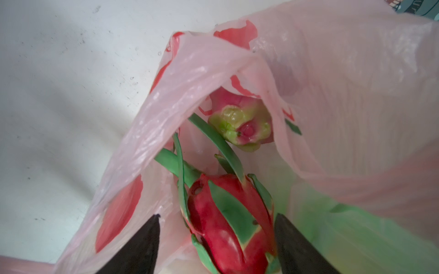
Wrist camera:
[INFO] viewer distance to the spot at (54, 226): 17 cm.
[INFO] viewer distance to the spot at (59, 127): 18 cm.
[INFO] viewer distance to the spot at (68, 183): 18 cm.
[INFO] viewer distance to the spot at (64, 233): 18 cm.
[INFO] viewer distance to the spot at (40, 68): 18 cm.
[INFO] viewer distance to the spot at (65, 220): 18 cm.
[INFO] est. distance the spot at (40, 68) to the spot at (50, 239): 18 cm.
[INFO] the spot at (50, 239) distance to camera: 17 cm.
